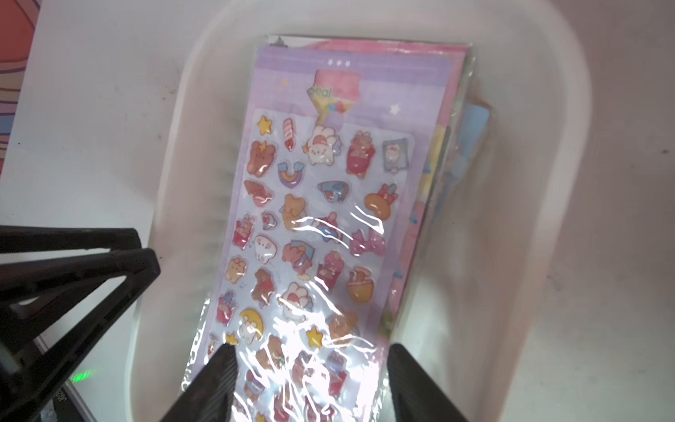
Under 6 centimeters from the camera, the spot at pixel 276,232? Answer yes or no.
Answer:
No
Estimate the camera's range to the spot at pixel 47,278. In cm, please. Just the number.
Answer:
9.8
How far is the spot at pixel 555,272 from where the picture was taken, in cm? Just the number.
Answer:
14.2
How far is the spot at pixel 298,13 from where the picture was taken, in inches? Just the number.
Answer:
5.0
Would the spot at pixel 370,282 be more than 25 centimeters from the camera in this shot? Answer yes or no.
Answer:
No
